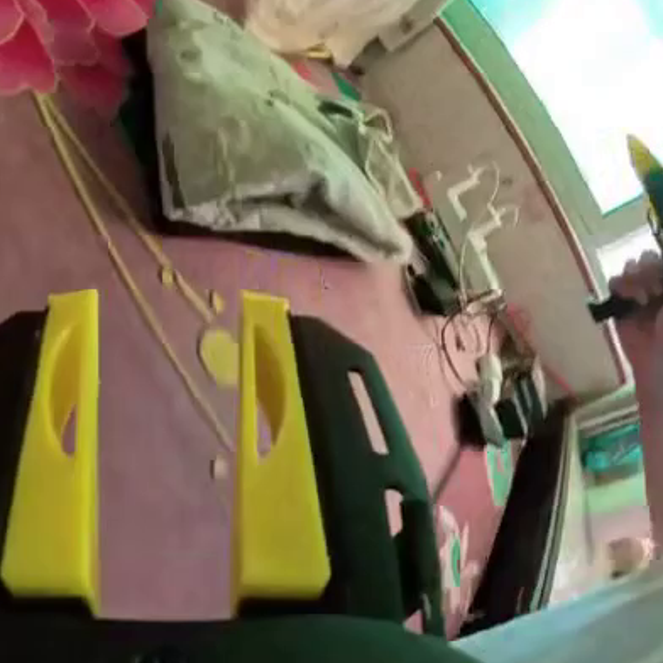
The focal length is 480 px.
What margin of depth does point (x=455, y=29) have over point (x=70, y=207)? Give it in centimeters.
66.7 centimeters.
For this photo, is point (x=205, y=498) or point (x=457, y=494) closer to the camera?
Point (x=205, y=498).
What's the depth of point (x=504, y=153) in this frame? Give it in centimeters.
101.9 centimeters.
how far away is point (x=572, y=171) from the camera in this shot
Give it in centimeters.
109.9 centimeters.
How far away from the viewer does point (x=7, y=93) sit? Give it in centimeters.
31.7 centimeters.
